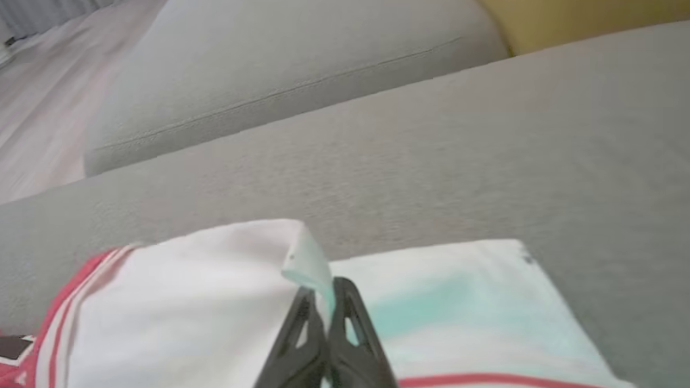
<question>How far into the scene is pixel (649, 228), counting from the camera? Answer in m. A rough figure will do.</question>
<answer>It's roughly 0.19 m from the lens.</answer>
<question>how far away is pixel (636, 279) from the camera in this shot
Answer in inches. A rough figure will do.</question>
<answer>That's 7 in.</answer>
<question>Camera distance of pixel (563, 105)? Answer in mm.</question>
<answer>Estimated at 275 mm.</answer>
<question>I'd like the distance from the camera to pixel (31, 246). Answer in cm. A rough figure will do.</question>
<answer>Maybe 30 cm.</answer>
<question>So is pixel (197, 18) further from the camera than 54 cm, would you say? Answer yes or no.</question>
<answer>Yes</answer>
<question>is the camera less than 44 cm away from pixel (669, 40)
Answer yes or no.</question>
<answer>Yes</answer>
